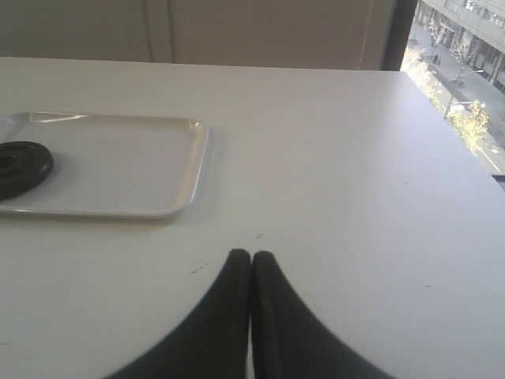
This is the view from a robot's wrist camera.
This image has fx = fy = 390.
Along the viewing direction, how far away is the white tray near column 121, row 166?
~0.448 m.
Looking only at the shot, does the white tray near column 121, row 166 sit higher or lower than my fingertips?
Higher.
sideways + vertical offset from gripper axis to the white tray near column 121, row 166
Left by 0.145 m, then down by 0.077 m.
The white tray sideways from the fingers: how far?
Left by 0.145 m.
